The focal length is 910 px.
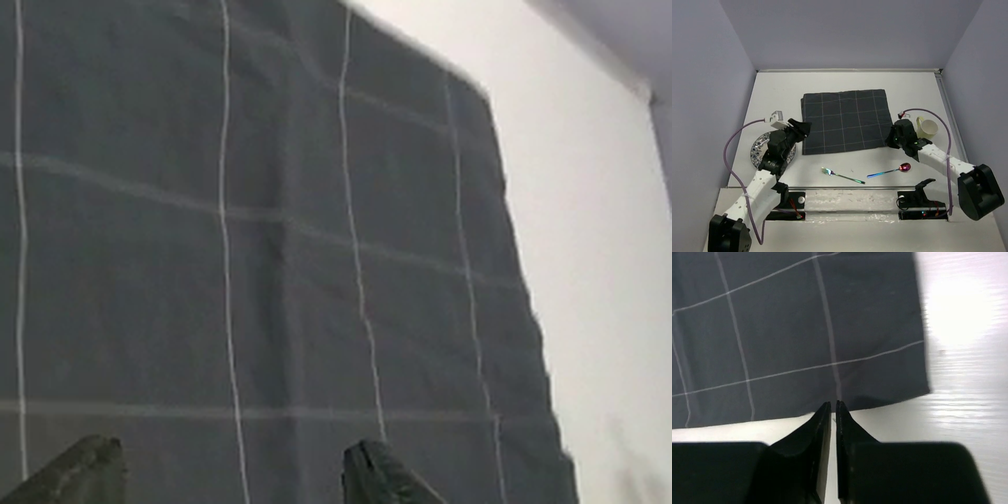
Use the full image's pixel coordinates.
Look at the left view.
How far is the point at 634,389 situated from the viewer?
67.6 cm

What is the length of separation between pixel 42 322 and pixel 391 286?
21.6 cm

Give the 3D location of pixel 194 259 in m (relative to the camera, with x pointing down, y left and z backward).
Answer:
(0.004, 0.058, -0.371)

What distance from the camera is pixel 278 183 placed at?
0.429 metres

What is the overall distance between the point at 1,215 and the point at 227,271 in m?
0.106

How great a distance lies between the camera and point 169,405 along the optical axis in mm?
333

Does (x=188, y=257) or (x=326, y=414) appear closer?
(x=188, y=257)

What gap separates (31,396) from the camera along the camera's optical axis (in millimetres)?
291

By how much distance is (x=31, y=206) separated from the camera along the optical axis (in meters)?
0.318

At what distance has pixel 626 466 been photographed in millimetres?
623

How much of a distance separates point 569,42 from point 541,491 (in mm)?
447

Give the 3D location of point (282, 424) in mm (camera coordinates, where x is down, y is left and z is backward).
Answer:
(73, 23, -376)

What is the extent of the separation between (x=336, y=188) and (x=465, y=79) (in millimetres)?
203

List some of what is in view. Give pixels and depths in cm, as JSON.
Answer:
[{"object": "cloth", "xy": [102, 248], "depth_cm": 33.6}]

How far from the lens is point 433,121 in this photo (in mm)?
575

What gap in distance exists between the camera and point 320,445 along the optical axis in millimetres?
390

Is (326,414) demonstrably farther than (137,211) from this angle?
Yes

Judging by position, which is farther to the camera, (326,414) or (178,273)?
(326,414)
